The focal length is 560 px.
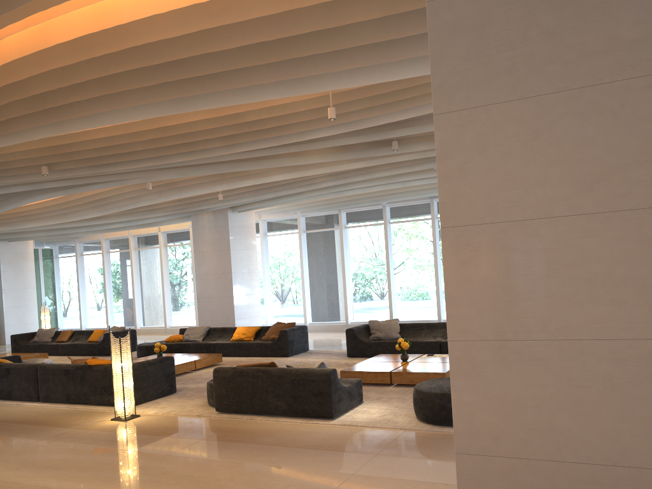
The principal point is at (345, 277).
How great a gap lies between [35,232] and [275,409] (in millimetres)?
14662

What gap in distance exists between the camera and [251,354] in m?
12.0

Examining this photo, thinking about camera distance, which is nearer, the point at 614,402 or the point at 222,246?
the point at 614,402

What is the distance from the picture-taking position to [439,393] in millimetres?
5841

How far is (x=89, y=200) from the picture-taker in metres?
13.3

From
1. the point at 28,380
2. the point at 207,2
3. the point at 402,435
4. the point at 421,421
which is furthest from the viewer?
the point at 28,380

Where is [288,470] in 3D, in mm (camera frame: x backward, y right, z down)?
(-4867, -495, 1665)

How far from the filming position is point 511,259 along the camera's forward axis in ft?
9.73

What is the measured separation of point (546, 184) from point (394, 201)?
1281 cm

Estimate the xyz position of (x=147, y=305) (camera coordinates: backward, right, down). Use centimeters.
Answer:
(-1991, -699, 102)

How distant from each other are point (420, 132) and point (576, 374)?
542cm

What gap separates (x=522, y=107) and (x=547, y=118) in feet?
0.47

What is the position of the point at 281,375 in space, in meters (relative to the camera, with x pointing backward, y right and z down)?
(-6.63, -0.75, 1.15)

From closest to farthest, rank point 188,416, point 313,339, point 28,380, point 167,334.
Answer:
point 188,416 < point 28,380 < point 313,339 < point 167,334

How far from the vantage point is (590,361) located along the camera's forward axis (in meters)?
2.82

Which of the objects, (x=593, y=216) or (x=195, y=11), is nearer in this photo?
(x=593, y=216)

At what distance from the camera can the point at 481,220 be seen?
303cm

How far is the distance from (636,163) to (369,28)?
9.97ft

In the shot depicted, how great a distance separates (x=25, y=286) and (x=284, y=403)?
17036 mm

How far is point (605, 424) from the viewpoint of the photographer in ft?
9.17

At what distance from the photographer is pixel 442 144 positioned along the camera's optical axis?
3101 millimetres

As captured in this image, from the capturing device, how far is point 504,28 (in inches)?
116

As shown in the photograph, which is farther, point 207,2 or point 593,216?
point 207,2
